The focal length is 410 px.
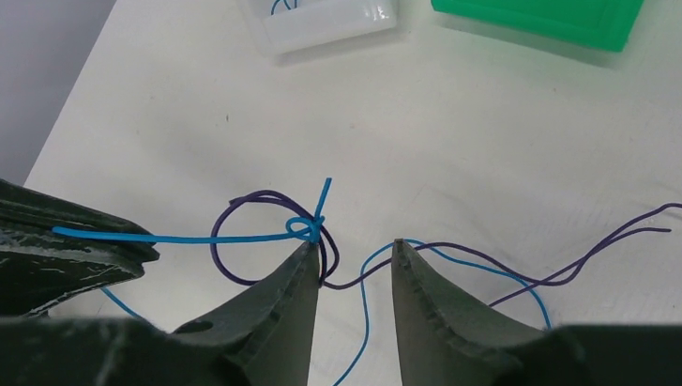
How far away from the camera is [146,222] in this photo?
1.307 ft

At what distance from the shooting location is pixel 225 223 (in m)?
0.349

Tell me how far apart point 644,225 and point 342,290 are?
0.601ft

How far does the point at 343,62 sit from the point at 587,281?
0.234 metres

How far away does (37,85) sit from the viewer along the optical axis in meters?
0.547

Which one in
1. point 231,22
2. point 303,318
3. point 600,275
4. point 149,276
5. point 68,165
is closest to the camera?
point 303,318

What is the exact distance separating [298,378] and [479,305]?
0.149 ft

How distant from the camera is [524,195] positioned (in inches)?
9.37

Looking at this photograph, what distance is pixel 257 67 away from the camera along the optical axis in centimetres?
37.8

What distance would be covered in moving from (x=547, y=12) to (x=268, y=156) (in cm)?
22.5

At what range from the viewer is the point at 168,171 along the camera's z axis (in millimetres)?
402

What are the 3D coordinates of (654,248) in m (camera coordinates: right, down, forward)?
(0.163, 0.029, 0.201)

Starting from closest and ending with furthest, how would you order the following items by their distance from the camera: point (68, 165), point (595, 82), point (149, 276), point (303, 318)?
point (303, 318)
point (595, 82)
point (149, 276)
point (68, 165)

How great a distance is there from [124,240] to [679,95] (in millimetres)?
275

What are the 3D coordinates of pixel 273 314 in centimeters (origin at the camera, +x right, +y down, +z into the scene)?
(-1.3, 2.4, 8.1)

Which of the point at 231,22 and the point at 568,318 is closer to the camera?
the point at 568,318

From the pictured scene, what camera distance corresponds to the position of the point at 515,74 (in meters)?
0.260

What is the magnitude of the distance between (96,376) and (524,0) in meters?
0.263

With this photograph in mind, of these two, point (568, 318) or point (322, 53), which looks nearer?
point (568, 318)

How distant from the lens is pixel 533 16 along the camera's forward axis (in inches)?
9.00

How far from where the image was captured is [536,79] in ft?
0.828

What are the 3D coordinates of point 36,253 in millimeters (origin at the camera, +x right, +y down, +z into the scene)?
(-87, 17, 118)

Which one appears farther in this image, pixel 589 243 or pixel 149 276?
pixel 149 276
